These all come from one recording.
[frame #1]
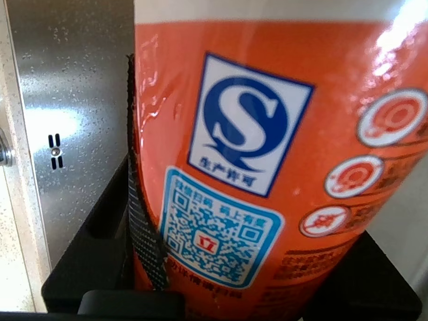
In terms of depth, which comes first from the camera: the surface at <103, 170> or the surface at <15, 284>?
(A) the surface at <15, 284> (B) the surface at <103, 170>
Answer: (B) the surface at <103, 170>
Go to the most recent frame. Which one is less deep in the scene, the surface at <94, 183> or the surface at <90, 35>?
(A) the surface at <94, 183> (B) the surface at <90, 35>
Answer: (B) the surface at <90, 35>
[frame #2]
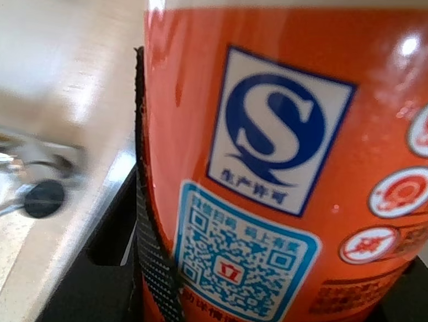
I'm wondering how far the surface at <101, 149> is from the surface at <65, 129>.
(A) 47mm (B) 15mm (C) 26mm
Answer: (A) 47mm
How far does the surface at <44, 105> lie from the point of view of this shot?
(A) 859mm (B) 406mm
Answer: (B) 406mm
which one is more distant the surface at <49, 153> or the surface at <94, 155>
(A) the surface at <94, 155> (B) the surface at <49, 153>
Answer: (A) the surface at <94, 155>
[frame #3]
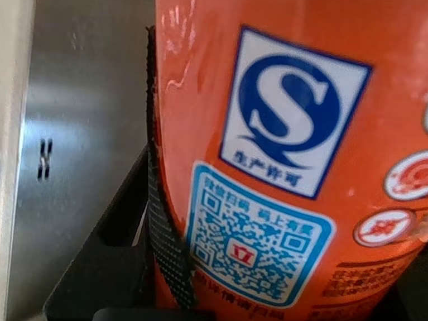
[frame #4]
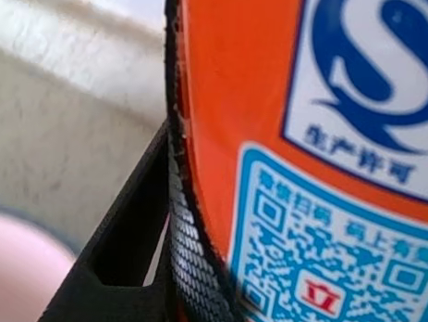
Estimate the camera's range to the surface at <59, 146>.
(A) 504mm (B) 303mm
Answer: (B) 303mm
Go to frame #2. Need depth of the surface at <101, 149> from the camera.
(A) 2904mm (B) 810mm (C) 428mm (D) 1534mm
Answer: (C) 428mm
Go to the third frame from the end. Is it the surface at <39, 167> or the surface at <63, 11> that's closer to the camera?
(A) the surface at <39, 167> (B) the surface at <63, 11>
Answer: (A) the surface at <39, 167>
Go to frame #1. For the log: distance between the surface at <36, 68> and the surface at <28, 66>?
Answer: 9mm
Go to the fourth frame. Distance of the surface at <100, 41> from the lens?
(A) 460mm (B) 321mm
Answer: (B) 321mm
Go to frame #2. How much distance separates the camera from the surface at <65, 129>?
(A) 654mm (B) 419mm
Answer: (B) 419mm
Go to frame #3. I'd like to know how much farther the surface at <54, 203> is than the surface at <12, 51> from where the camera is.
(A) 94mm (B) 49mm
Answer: (A) 94mm
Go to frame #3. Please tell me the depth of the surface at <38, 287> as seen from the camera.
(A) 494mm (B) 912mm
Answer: (A) 494mm
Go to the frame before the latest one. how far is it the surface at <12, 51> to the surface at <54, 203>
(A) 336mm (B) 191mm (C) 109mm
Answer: (B) 191mm
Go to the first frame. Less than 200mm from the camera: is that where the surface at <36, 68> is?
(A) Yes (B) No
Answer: (B) No
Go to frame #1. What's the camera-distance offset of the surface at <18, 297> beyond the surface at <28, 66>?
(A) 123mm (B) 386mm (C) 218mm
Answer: (C) 218mm
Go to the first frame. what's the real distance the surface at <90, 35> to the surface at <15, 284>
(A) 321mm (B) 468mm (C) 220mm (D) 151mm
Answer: (B) 468mm
